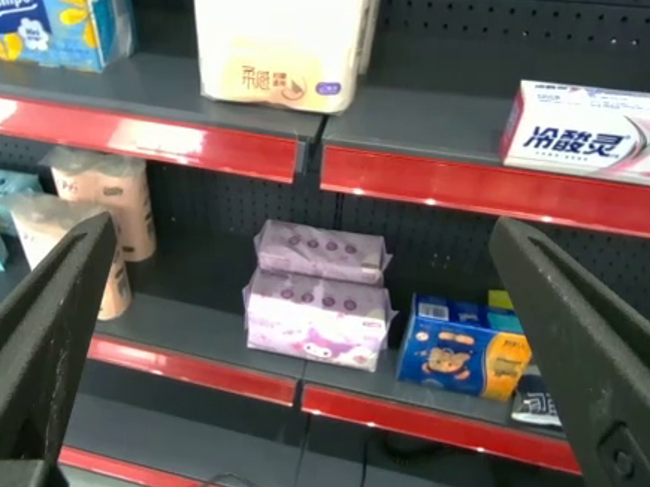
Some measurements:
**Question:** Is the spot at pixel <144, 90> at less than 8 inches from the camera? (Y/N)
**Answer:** N

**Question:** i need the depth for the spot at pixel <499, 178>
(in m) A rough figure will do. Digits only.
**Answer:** 0.44

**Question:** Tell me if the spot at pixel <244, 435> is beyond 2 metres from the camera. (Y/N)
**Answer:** N

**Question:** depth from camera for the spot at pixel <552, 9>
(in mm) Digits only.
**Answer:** 616

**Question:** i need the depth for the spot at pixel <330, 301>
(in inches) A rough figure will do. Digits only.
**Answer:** 27

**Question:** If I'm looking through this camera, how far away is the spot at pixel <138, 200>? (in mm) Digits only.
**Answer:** 769

